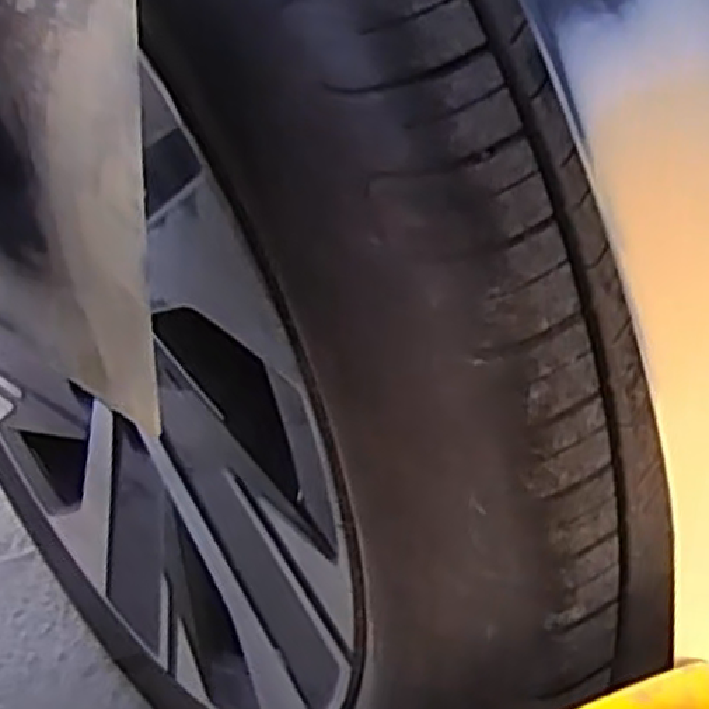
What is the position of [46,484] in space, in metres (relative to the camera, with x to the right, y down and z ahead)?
(-0.227, 0.097, 0.737)

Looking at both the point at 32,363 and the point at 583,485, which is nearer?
the point at 583,485

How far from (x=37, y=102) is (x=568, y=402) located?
174 mm

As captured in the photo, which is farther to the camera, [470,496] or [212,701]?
[212,701]

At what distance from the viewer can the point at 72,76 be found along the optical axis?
0.270 m

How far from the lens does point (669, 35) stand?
0.574ft

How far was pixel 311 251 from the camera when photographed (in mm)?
305

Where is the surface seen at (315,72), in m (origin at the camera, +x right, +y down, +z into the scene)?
(-0.011, -0.079, 0.289)

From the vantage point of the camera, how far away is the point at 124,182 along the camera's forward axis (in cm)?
27.1

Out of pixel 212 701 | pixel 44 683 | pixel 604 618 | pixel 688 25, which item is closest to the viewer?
pixel 688 25

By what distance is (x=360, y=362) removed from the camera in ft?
1.020

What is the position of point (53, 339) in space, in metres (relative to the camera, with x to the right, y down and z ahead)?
(-0.090, -0.004, 0.303)

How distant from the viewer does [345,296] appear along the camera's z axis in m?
0.301

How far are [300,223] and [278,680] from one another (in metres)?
0.299

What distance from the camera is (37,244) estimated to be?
0.297 m

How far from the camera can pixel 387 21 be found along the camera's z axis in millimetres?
286

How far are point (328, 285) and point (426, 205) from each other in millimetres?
40

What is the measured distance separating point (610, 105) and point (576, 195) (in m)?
0.113

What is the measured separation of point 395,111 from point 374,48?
0.018 metres

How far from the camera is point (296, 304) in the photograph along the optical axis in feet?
1.075

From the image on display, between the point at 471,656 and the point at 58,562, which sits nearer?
the point at 471,656

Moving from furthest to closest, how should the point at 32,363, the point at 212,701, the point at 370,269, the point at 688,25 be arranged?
the point at 32,363, the point at 212,701, the point at 370,269, the point at 688,25

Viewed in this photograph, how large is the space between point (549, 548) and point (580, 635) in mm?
43
